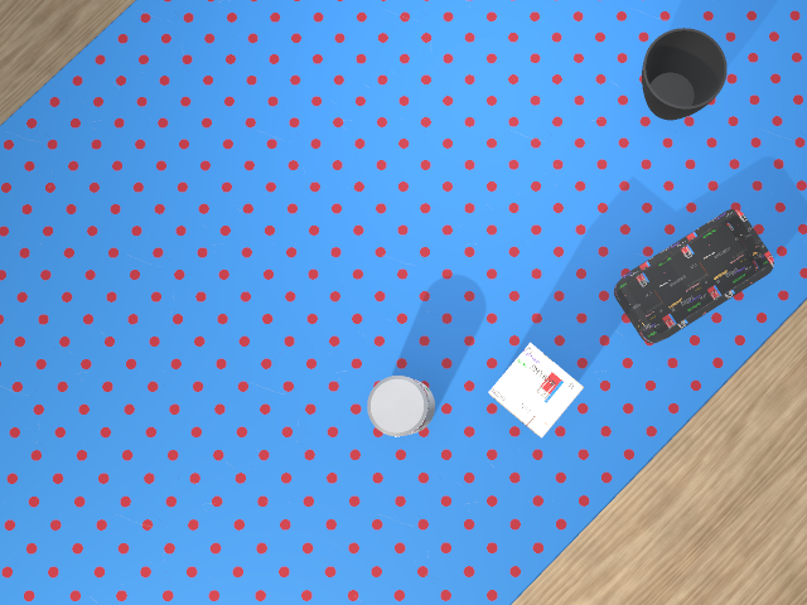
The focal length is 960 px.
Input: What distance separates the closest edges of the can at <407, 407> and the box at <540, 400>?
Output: 3in
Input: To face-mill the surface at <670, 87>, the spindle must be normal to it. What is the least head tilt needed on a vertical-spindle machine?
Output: 0 deg
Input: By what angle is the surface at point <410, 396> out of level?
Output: 0 deg
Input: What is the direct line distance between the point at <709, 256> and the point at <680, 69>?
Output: 9in
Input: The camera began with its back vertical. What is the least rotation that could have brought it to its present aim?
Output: 81 deg
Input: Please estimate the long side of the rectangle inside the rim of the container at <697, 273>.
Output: 6in
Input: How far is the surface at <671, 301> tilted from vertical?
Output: 90 deg
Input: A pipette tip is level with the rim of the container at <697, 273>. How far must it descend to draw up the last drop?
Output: 2in
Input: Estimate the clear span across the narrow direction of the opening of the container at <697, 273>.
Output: 3in
